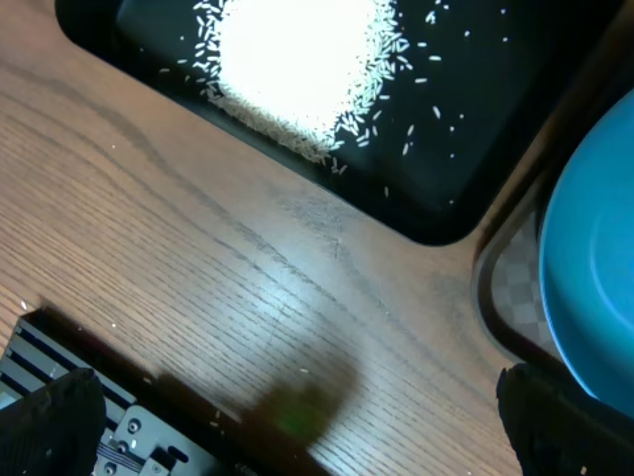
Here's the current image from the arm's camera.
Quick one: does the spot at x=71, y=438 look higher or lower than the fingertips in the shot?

Lower

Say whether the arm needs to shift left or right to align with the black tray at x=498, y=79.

Right

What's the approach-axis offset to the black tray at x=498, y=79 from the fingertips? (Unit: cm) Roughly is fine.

18 cm

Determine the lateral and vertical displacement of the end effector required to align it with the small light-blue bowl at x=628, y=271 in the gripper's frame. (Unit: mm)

186 mm to the right, 50 mm down

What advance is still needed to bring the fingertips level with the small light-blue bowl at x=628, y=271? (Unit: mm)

136 mm

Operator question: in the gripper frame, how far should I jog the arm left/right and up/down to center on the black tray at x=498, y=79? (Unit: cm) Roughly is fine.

11 cm to the right, 5 cm up

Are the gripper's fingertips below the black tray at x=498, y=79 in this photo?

Yes

